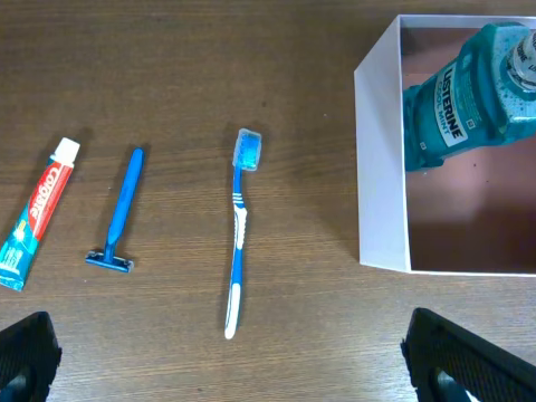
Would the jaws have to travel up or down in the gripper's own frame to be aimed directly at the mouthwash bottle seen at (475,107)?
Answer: up
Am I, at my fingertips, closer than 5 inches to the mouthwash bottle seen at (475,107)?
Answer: no
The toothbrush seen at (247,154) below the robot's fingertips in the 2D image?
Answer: no
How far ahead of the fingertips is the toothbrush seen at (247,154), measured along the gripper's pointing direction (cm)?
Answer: 24.7 centimeters
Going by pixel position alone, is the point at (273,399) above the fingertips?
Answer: no
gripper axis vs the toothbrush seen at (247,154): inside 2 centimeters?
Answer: no
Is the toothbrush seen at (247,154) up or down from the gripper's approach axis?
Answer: down
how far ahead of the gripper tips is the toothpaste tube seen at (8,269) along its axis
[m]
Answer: 0.189 meters
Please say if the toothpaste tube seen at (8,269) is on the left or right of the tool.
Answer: left
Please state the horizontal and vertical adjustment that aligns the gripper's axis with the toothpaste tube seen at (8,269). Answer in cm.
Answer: 20.0 centimeters left / 12.2 centimeters down
